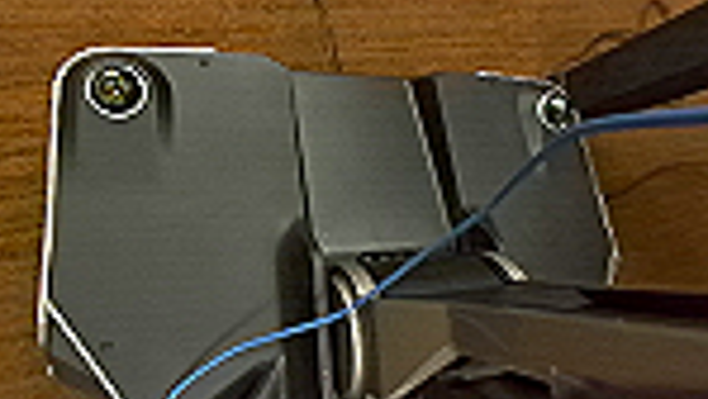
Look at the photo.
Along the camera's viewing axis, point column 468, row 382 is 28.7 cm out.
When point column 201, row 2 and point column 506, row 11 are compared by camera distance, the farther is point column 506, row 11.
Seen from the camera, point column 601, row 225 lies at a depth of 60.0 cm.
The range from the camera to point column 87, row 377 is 35.3 cm.
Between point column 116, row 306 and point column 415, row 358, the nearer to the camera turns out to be point column 415, row 358.
